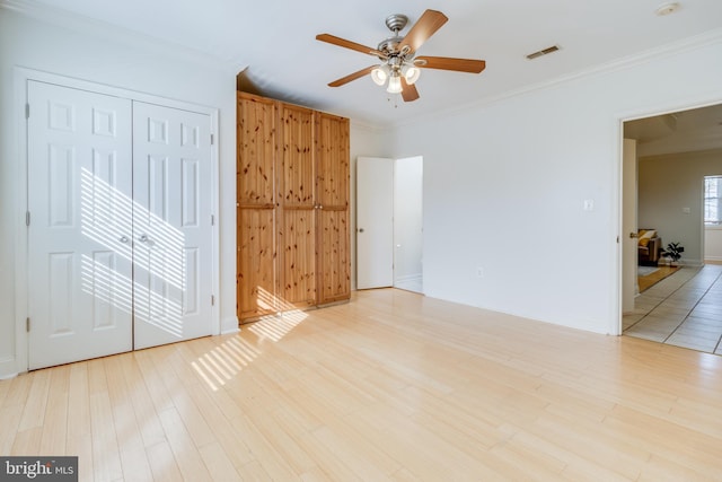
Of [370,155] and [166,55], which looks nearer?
[166,55]

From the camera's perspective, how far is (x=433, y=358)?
9.07 ft

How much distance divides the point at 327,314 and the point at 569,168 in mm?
3133

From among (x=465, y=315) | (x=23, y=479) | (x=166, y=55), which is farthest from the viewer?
(x=465, y=315)

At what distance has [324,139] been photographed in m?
4.32

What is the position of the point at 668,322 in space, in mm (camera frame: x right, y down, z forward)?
(3338, 882, 3662)

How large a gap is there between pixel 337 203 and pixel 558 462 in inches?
140

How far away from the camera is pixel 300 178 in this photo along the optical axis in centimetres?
409

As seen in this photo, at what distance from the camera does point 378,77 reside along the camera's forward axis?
2486 mm

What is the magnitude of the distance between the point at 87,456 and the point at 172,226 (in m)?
1.89

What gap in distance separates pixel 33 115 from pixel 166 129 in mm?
853

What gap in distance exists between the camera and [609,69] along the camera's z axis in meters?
3.23

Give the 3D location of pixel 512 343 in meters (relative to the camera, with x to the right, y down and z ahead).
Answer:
(1.40, 0.95, 3.11)

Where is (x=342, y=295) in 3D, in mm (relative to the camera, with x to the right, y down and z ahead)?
(-256, 746, 4645)

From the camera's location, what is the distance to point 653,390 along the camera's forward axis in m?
2.24

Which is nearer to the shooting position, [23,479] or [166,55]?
[23,479]

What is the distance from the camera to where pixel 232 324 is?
3.42m

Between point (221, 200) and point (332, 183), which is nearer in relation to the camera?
point (221, 200)

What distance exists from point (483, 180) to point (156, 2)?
3.70 meters

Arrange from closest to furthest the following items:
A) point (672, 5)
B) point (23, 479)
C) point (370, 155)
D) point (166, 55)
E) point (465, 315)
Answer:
1. point (23, 479)
2. point (672, 5)
3. point (166, 55)
4. point (465, 315)
5. point (370, 155)

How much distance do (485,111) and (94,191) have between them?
166 inches

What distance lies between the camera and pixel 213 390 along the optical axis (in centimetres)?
224

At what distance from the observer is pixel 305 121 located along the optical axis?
4.10 meters
